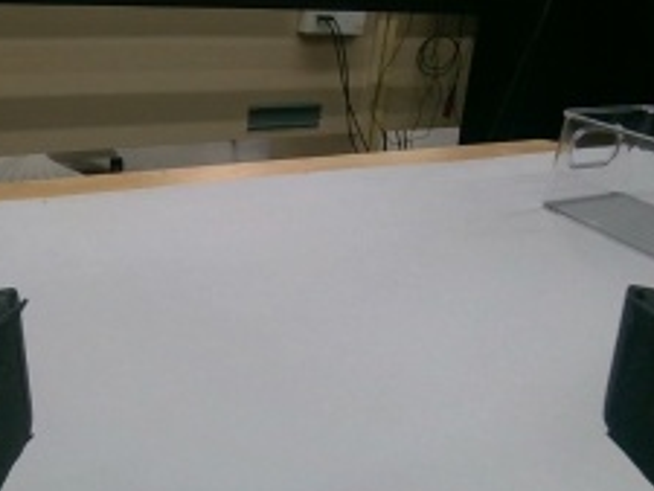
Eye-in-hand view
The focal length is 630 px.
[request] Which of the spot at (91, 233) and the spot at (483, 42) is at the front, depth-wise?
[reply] the spot at (91, 233)
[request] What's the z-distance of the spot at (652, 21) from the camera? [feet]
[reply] 4.8 feet
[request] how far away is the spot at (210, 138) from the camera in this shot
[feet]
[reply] 5.3 feet
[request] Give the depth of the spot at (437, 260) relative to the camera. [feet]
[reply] 1.3 feet
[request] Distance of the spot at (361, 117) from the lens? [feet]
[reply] 5.9 feet
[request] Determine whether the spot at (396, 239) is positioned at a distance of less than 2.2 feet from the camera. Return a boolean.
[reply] true
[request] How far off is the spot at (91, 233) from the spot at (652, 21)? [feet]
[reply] 4.8 feet
